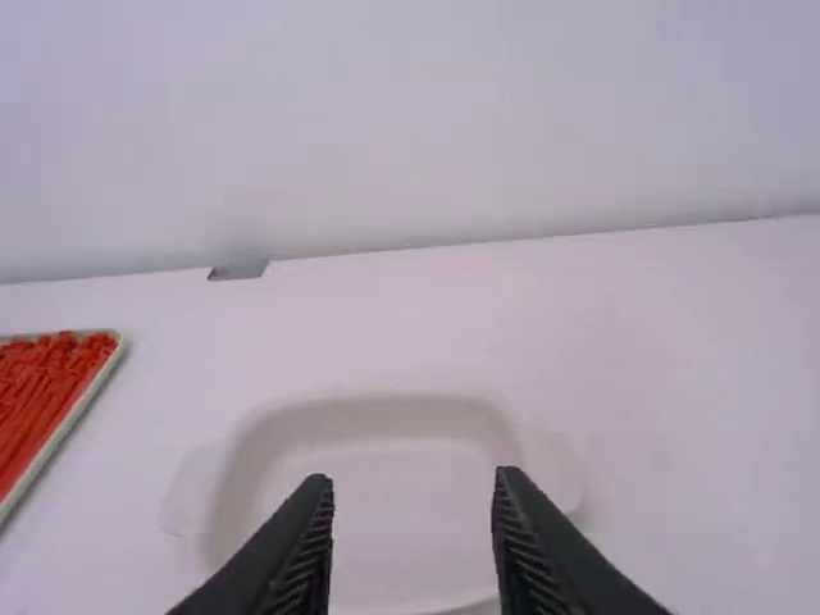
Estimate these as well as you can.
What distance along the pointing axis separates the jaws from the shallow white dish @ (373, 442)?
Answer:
8.3 inches.
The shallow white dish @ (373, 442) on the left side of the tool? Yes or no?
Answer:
Yes.
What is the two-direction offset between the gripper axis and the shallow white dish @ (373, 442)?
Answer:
Left: 1.1 inches, down: 6.5 inches.
